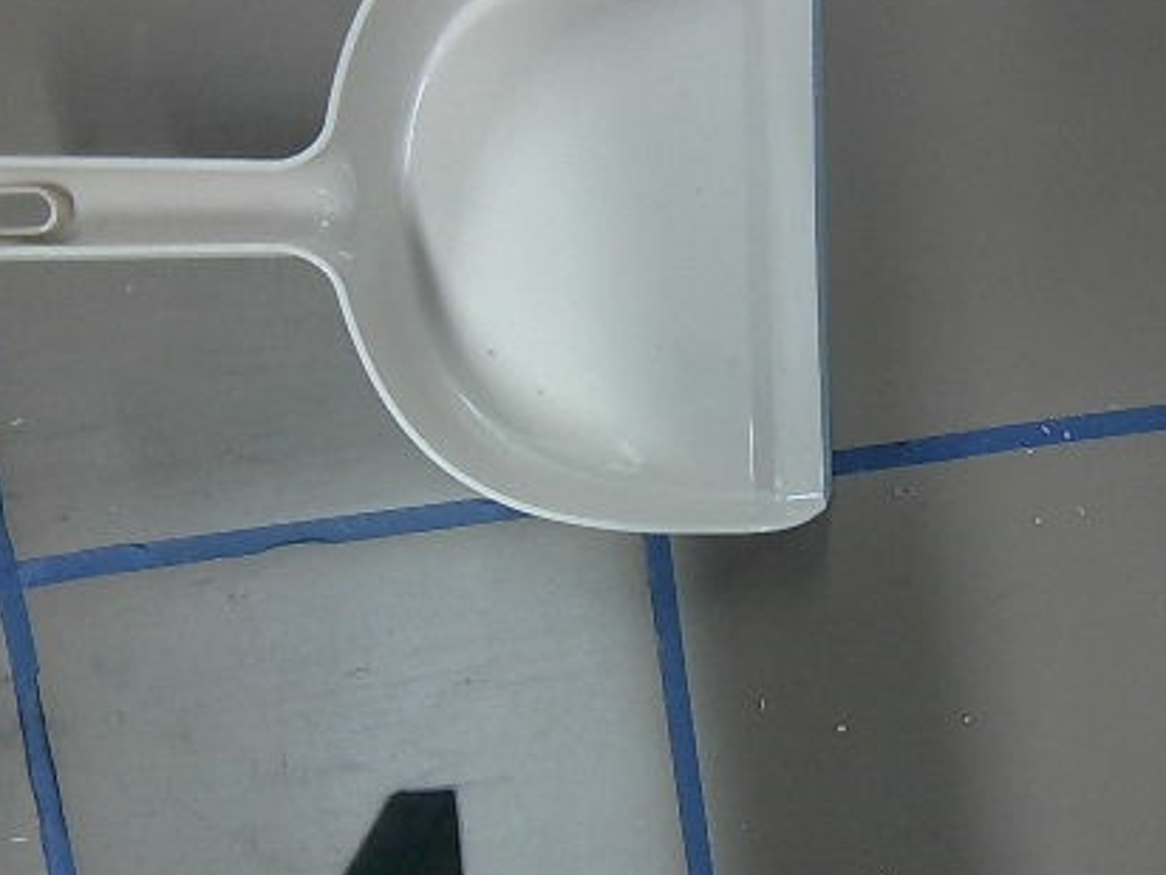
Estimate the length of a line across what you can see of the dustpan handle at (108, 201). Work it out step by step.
Real size ≈ 2.9 cm
Edge pixels: (108, 159), (108, 256)
Size in pixels = 256 - 159 = 97 px
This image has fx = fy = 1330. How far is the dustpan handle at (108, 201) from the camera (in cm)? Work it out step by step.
Distance = focal length × real size / size in pixels = 1330 × 2.9 / 97 = 39.8 cm
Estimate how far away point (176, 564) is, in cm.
49.3
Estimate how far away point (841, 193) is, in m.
0.495
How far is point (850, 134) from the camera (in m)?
0.493
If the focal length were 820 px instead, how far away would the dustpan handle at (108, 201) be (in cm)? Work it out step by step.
Distance = focal length × real size / size in pixels = 820 × 2.9 / 97 = 24.5 cm
